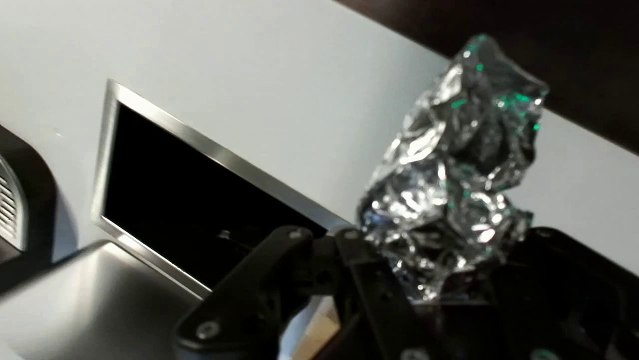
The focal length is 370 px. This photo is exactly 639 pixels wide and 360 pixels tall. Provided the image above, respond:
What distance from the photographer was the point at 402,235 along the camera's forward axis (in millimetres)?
114

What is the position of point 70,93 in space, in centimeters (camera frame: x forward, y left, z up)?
(39.2, 26.8, 9.4)

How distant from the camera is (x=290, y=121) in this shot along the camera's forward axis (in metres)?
0.31

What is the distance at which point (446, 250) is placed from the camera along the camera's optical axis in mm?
110

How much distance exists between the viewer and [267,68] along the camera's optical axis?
30.2 cm

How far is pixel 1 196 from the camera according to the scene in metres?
0.43

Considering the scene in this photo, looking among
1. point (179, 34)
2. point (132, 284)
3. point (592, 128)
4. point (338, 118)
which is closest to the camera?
point (592, 128)

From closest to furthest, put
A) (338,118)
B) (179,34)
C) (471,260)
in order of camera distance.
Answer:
(471,260)
(338,118)
(179,34)

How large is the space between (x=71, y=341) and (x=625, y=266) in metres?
0.46

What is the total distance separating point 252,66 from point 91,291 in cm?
29.3

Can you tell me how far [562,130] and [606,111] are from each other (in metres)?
0.03

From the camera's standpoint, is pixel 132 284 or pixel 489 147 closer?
pixel 489 147

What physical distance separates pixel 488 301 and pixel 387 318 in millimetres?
27

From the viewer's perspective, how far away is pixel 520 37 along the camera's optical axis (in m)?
0.24

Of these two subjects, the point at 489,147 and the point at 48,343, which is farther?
the point at 48,343

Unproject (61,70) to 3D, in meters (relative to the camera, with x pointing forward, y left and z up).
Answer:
(0.385, 0.273, 0.117)

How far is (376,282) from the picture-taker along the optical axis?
0.09 metres

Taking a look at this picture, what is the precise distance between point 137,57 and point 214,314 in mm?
332

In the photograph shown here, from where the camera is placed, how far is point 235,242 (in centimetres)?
37.9

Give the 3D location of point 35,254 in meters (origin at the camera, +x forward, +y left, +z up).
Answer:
(0.471, 0.367, -0.093)

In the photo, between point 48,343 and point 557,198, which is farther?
point 48,343

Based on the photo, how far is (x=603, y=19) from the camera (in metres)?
0.22

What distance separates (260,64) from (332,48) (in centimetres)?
6.4
